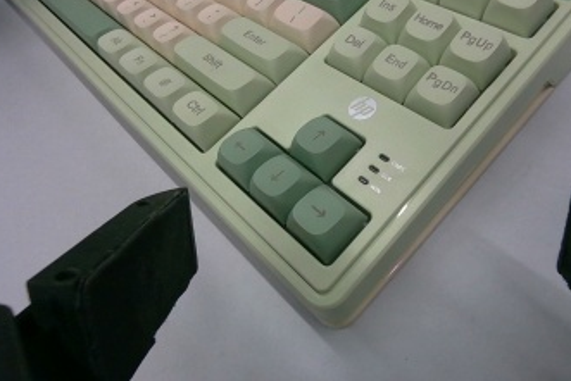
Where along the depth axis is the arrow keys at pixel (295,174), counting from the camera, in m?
Looks like 0.115 meters.
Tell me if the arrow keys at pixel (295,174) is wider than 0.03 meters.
No.
